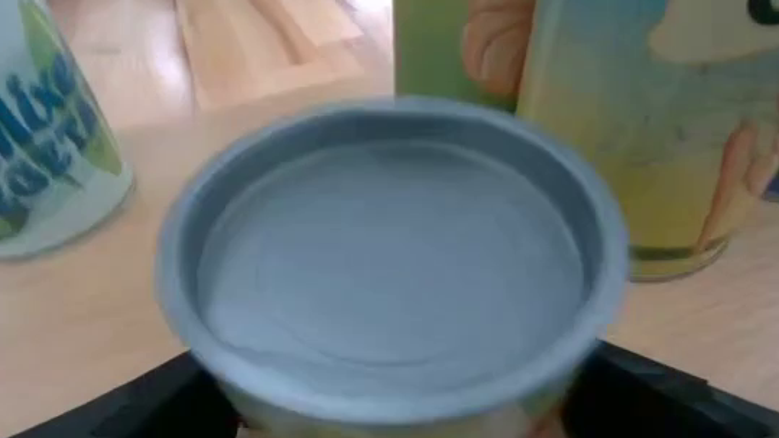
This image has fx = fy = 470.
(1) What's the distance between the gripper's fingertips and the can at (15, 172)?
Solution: 12.1 centimeters
